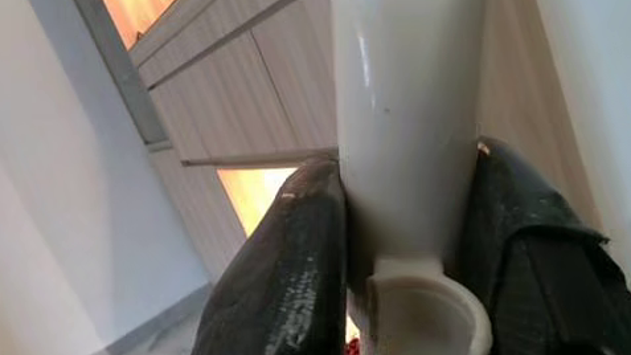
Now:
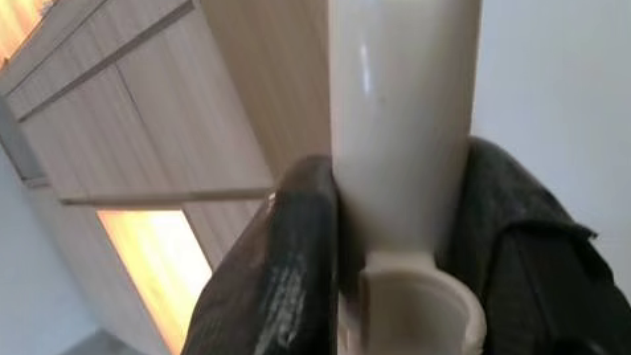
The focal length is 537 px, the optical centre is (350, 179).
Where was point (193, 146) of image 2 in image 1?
[321, 105]
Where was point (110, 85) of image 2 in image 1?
[243, 50]
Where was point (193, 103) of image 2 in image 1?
[325, 65]
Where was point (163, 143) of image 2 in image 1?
[290, 104]
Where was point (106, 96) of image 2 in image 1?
[238, 61]
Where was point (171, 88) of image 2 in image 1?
[304, 51]
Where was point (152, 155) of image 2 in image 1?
[279, 116]
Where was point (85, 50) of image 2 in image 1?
[221, 19]
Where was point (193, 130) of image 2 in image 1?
[323, 90]
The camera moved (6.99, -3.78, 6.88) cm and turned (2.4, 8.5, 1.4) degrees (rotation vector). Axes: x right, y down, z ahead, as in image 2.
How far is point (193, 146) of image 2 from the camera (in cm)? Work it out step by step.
Same point in image 1: (321, 105)
Lens distortion: small
Corrected for the turn = (321, 105) rotated by (-2.4, -8.5, -1.4) degrees = (239, 128)
Disparity in x = 239 - 193 = 46 px
Pixels from centre = 239 - 350 = -111 px
Depth = (focal length · move right - pixels from centre · move ahead) / disparity = (537 · 6.99 - (-111) · 6.88) / 46 = (3753.63 - (-763.68)) / 46 = 4517.31 / 46 = 98.2 cm
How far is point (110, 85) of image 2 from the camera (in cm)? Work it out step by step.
Same point in image 1: (243, 50)
Lens distortion: small
Corrected for the turn = (243, 50) rotated by (-2.4, -8.5, -1.4) degrees = (155, 72)
Disparity in x = 155 - 110 = 45 px
Pixels from centre = 155 - 350 = -195 px
Depth = (focal length · move right - pixels from centre · move ahead) / disparity = (537 · 6.99 - (-195) · 6.88) / 45 = (3753.63 - (-1341.6)) / 45 = 5095.23 / 45 = 113.2 cm
